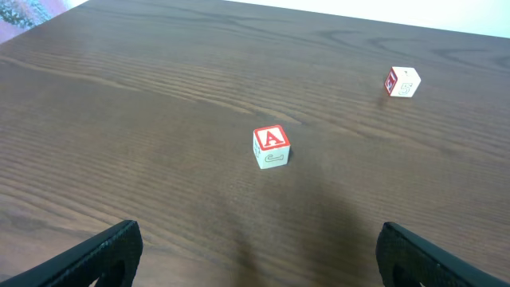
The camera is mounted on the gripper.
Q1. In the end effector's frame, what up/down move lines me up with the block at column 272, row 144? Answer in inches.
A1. down 1.6

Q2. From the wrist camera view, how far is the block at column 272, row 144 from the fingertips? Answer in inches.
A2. 6.3

